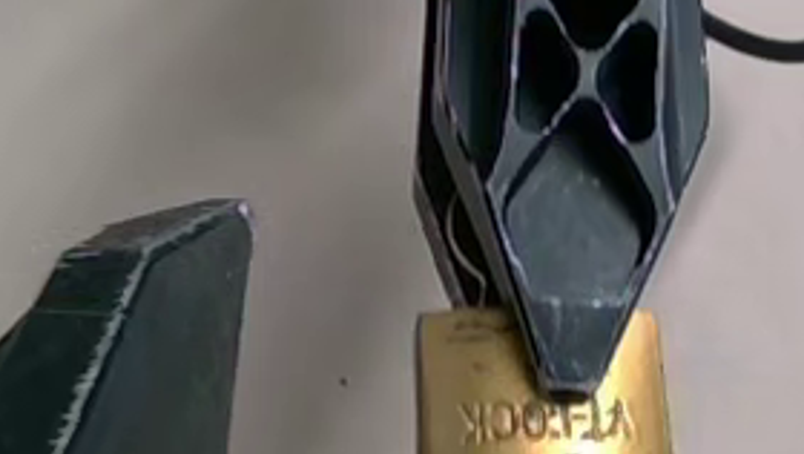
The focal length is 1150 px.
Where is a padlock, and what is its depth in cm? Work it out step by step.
Position in the image: (549, 435)
Edges: (416, 439), (671, 431)
Apparent size = √((671 − 416)² + (439 − 431)²) = 255 px
True size ≈ 2.7 cm
Depth = focal length × true size ÷ apparent size = 1150 × 2.7 ÷ 255 = 12.2 cm
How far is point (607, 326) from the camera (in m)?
0.116
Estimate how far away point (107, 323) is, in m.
0.070
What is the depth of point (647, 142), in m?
0.123
